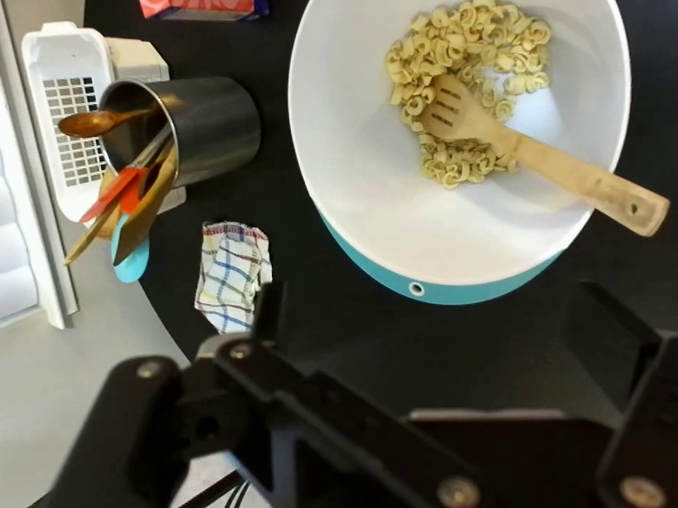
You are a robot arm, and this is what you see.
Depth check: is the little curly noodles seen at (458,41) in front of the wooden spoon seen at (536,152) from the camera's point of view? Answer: No.
